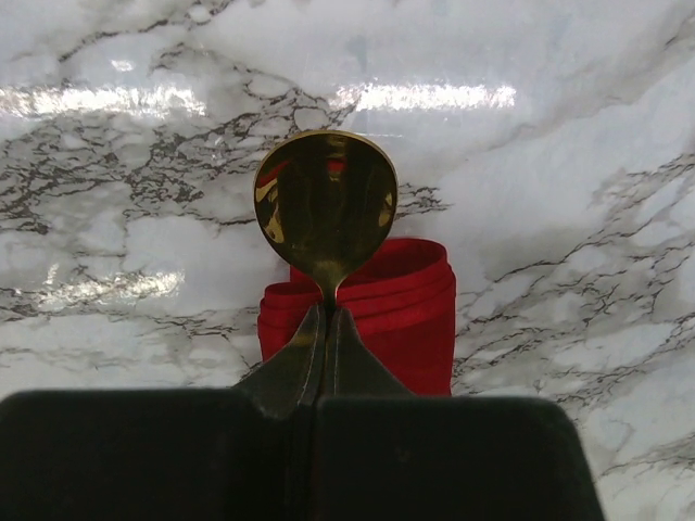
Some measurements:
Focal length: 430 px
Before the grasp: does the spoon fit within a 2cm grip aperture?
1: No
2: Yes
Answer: 1: No
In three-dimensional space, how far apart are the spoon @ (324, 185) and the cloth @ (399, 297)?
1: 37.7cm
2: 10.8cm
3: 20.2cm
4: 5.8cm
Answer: 4: 5.8cm
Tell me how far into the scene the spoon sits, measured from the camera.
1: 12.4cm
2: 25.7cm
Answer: 1: 12.4cm
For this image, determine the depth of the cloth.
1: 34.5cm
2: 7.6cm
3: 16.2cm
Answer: 3: 16.2cm
